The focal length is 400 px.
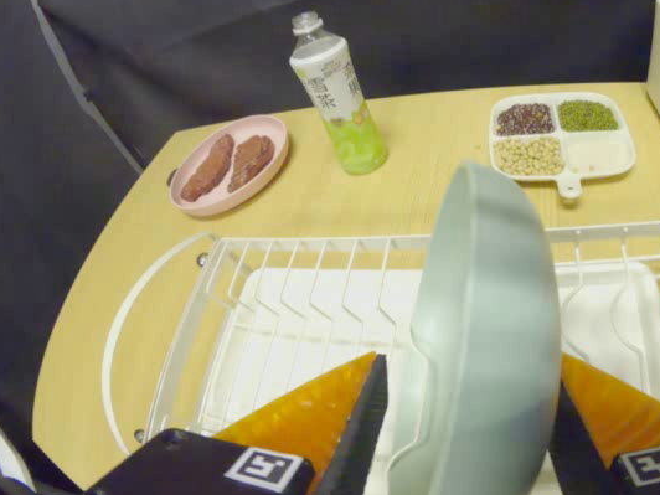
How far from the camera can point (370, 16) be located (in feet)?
1.749

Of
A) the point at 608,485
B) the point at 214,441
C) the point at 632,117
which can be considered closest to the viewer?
the point at 608,485

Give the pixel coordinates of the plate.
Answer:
[481,367]

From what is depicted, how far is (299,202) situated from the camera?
19.48 inches

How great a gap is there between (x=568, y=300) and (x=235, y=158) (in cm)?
50.9

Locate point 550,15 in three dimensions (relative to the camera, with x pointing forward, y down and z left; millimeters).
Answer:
(434, -404, -304)

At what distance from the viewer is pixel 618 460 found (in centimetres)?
5.9

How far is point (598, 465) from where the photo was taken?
0.064 meters

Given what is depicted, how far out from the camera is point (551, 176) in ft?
1.178

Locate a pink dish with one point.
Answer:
[230,165]

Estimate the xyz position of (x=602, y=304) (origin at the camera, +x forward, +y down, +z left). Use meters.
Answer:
(0.260, 0.059, -0.209)

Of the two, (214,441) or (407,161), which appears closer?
(214,441)

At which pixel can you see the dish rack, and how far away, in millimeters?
[251, 307], 399 millimeters

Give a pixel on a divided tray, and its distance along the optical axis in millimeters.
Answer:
[563,137], 389 millimeters

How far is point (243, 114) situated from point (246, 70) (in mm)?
115

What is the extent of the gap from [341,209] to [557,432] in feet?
1.271

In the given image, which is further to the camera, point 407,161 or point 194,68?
point 194,68

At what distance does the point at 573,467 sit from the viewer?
76mm

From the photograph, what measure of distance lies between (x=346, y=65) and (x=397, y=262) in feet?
0.779

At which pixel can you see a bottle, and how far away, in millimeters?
(336, 93), 395 millimeters

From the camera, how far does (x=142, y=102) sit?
791 millimetres

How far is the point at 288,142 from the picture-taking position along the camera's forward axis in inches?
21.99
